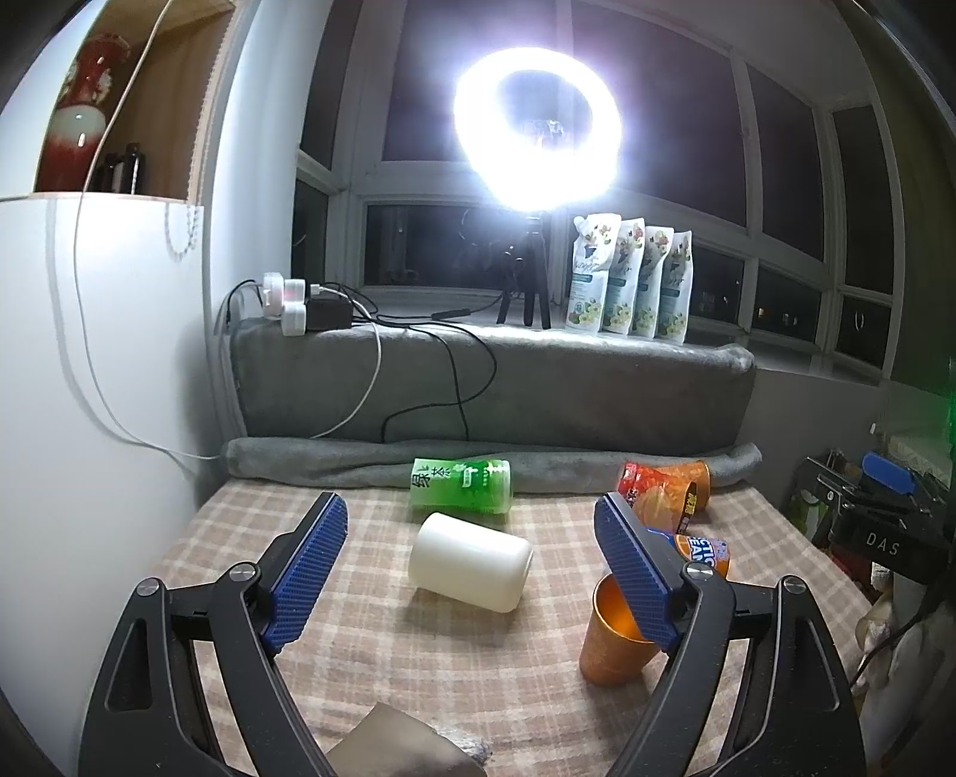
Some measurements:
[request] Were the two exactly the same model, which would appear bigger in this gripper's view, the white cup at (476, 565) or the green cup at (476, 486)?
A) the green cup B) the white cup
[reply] B)
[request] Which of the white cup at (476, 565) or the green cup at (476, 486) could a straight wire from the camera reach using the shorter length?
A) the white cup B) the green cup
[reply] A)
